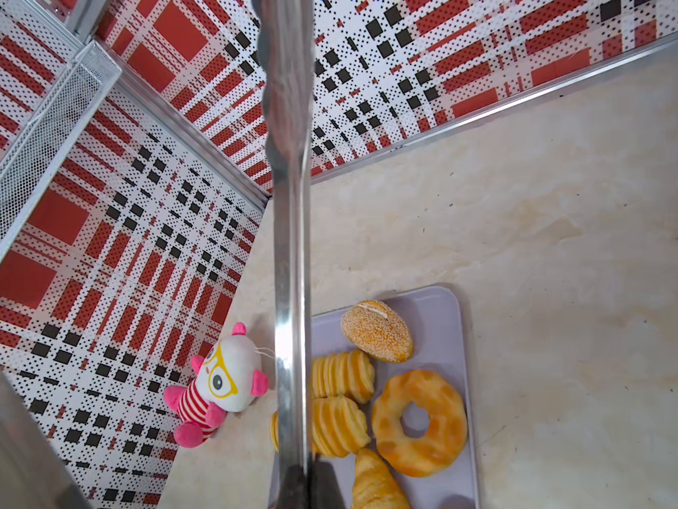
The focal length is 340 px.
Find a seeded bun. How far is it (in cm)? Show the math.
Position in the image: (377, 331)
Endpoints: (350, 308), (411, 357)
Span in pixels = √((411 - 350)² + (357 - 308)²) = 78 px
Real span ≈ 9.4 cm
Depth = focal length × real span / span in pixels = 340 × 9.4 / 78 = 41.0 cm
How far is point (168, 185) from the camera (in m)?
0.733
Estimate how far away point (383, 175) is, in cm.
60.6
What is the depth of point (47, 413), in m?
0.564
